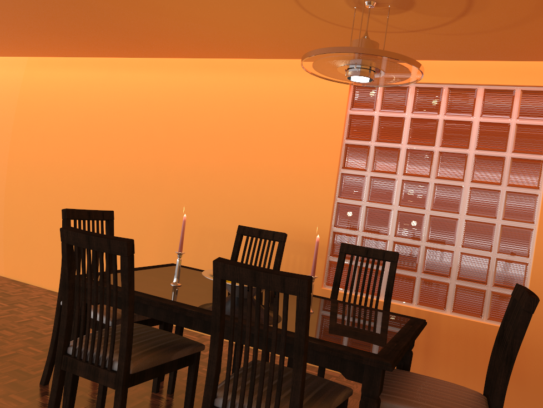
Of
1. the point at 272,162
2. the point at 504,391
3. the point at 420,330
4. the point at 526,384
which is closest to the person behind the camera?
the point at 504,391

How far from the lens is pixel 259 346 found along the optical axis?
1.56m

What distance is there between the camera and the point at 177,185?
3.41 metres

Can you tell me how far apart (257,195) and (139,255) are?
1.04 m

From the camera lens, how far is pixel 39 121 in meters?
4.02

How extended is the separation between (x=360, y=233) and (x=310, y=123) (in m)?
0.73

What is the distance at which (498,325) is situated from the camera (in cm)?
255

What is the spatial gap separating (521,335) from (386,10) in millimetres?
1195

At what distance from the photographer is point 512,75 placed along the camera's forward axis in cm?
255

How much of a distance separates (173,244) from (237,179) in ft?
2.17

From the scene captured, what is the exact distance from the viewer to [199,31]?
2.37 meters

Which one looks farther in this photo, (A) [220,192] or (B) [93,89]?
(B) [93,89]

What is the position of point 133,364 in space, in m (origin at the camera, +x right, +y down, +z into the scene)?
(-0.44, 0.51, 1.56)

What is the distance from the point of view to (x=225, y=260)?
1.33 meters

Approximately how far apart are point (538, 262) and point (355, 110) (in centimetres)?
128

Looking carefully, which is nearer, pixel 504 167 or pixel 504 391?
pixel 504 391

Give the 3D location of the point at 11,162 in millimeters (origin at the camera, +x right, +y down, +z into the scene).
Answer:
(-2179, -347, 4136)

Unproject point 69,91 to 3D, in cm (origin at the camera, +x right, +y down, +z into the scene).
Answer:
(-159, -88, 388)

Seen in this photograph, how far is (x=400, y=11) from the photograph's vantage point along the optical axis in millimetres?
1797

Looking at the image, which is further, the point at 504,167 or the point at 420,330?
the point at 504,167

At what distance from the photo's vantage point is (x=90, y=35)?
2707mm

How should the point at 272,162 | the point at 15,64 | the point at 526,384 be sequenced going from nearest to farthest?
1. the point at 526,384
2. the point at 272,162
3. the point at 15,64

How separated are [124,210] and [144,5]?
72.0 inches
